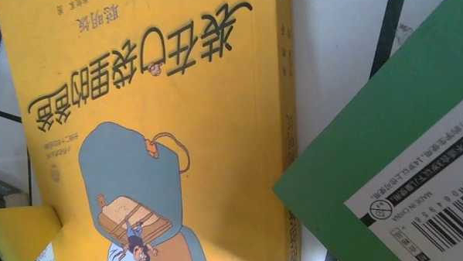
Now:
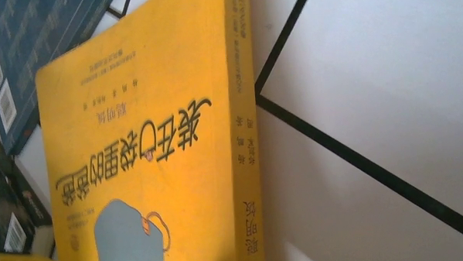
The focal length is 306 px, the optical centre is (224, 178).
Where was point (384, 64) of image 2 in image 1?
out of view
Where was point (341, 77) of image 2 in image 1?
out of view
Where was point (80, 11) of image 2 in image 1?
out of view
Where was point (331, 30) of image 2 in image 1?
out of view
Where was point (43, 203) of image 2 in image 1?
[9, 181]
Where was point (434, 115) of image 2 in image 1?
out of view
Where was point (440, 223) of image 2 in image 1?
out of view
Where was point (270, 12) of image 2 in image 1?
out of view
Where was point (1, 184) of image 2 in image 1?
out of view
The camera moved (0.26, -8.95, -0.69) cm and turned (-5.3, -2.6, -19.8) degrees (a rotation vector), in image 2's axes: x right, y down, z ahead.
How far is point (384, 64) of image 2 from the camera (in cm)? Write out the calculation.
In image 1: out of view, so can't triangulate
Estimated depth ≈ 8.8 cm
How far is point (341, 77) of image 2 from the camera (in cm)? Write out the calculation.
In image 1: out of view, so can't triangulate
Estimated depth ≈ 9.6 cm
